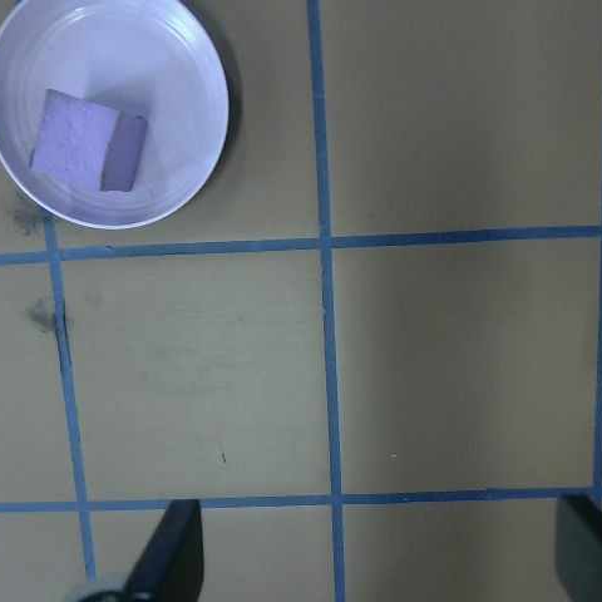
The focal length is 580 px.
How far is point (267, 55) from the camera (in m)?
0.479
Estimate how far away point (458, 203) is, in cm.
49.4
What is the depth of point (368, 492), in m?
0.538
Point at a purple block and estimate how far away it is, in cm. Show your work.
Pixel: (90, 143)
Edge pixels: (78, 184), (99, 104)
Span in the image = √((99 − 78)² + (184 − 104)²) = 83 px
Physical span ≈ 6.1 cm
Depth = focal length × physical span ÷ span in the image = 580 × 6.1 ÷ 83 = 42.6 cm
